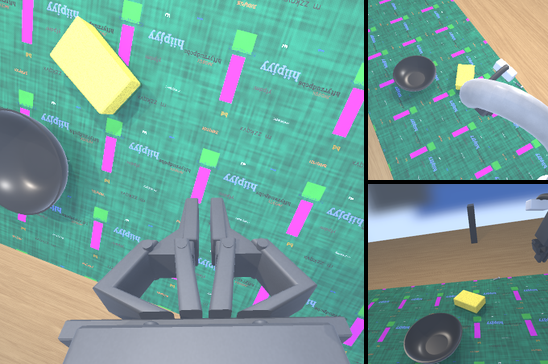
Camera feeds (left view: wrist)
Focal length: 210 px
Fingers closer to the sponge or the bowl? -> sponge
